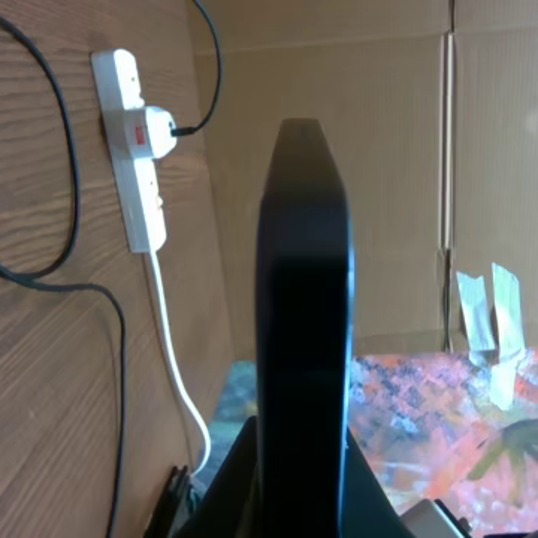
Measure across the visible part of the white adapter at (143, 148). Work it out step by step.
Real size ≈ 20.6 cm
Edge pixels: (123, 50), (163, 243)
Apparent size = √((163 − 123)² + (243 − 50)²) = 197 px
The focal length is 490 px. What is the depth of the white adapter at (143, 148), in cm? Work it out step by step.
Distance from the camera = focal length × real size / apparent size = 490 × 20.6 / 197 = 51.2 cm
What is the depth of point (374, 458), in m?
1.095
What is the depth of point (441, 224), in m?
0.910
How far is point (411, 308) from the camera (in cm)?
96.1
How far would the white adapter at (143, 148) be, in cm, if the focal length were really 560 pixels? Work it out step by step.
Distance from the camera = focal length × real size / apparent size = 560 × 20.6 / 197 = 58.6 cm
